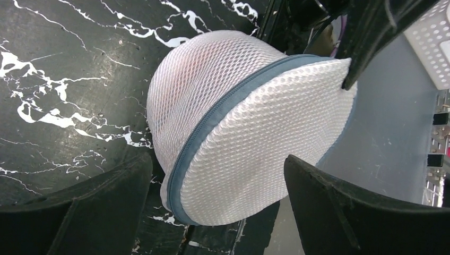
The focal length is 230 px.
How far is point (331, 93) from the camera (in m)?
0.147
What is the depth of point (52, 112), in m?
0.239
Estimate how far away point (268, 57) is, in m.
0.148
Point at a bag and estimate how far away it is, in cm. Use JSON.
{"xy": [249, 105], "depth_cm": 12.0}
